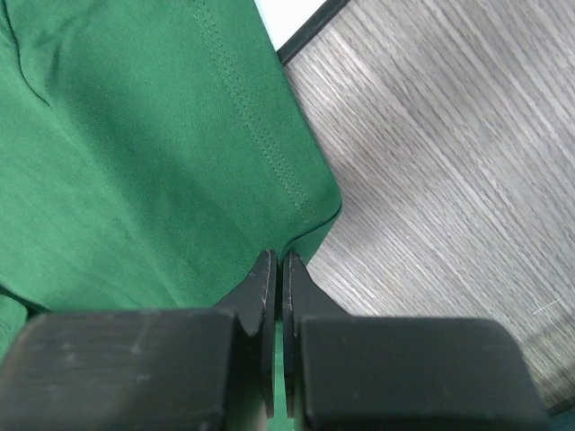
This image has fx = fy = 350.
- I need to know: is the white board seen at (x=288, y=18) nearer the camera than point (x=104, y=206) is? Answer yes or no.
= yes
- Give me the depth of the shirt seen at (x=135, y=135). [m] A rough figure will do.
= 0.16
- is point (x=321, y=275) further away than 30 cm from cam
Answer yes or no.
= no
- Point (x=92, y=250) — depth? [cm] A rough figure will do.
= 19
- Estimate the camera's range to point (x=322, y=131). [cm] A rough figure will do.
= 16
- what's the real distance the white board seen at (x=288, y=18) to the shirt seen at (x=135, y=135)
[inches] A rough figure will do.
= 3
